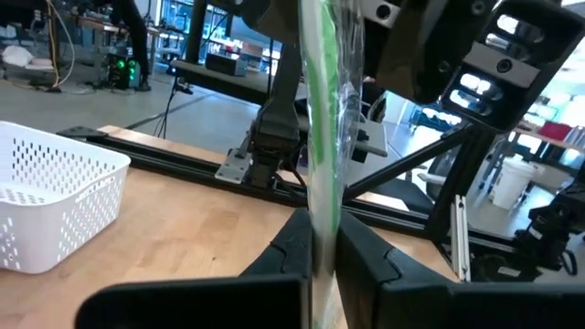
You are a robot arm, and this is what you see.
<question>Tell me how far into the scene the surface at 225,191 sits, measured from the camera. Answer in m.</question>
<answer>Measured from the camera, the surface at 225,191 is 0.550 m away.</answer>
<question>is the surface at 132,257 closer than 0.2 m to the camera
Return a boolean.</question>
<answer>false</answer>
